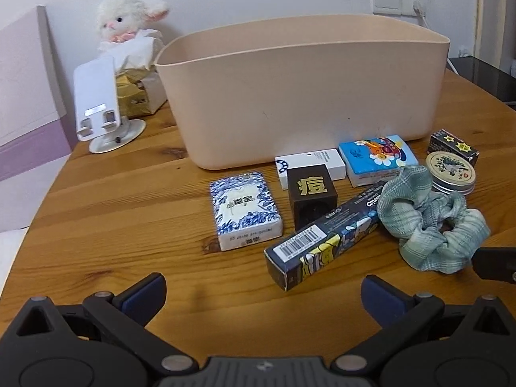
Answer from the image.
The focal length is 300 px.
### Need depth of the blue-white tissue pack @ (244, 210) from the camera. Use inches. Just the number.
8.6

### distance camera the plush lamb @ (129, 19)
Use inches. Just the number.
17.6

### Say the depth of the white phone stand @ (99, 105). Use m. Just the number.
0.341

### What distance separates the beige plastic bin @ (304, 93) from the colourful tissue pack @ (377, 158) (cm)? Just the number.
8.6

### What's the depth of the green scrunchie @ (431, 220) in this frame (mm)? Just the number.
196

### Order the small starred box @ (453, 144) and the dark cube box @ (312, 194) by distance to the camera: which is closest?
dark cube box

